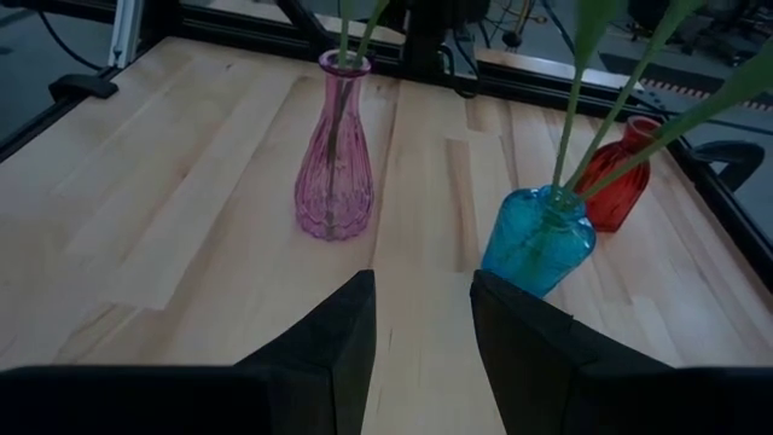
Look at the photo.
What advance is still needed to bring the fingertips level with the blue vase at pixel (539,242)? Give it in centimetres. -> 14.7
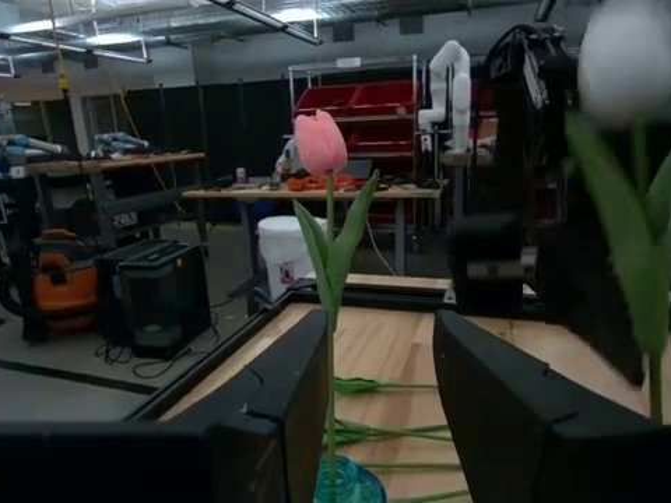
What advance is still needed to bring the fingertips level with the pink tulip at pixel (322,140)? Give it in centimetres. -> 21.3
